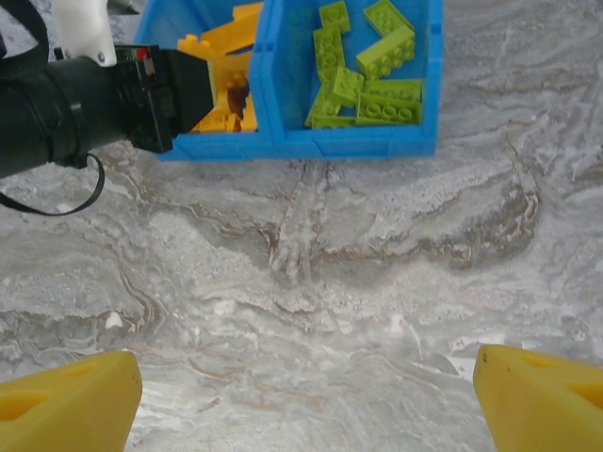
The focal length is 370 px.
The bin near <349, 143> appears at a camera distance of 13.8 inches.
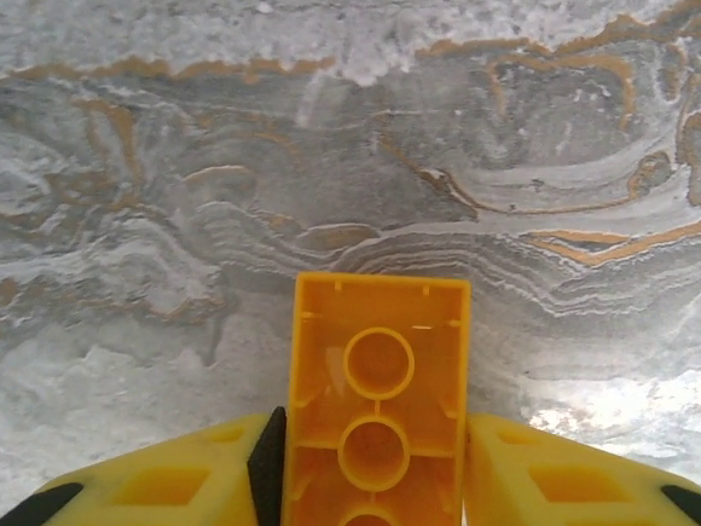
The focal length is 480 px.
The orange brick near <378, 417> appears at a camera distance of 3.2 inches.
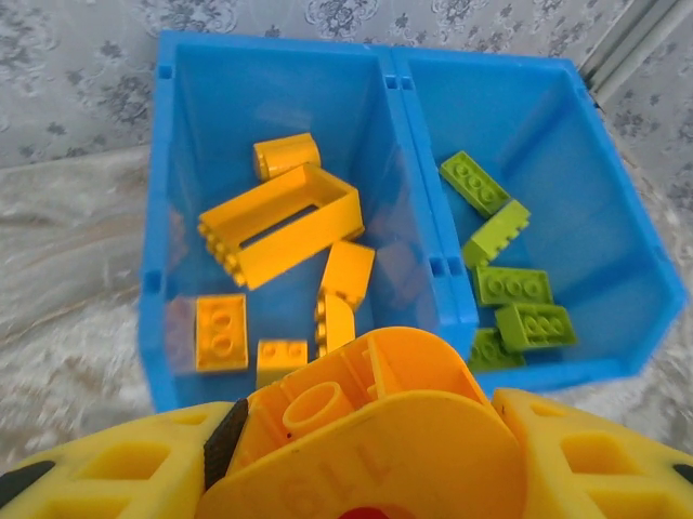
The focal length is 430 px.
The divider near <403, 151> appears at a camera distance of 10.2 inches.
